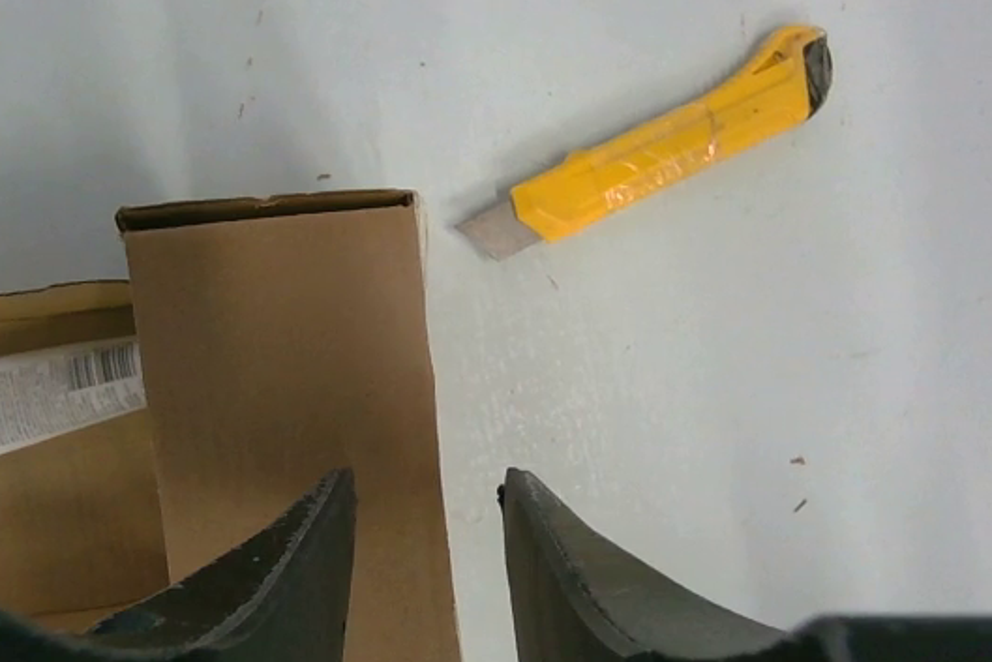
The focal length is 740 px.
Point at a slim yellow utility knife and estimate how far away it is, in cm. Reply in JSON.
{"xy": [782, 87], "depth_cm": 25.2}
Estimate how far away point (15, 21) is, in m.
0.230
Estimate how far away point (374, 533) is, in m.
0.152
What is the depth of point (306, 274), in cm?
14.8
